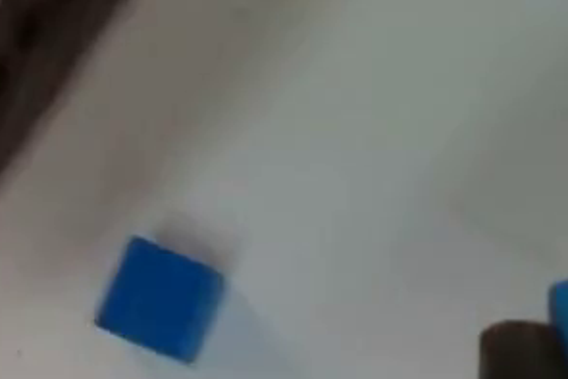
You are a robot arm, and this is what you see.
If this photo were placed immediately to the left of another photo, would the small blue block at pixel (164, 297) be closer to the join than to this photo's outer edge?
No.
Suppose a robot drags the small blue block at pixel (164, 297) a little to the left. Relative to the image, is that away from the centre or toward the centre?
Away from the centre.
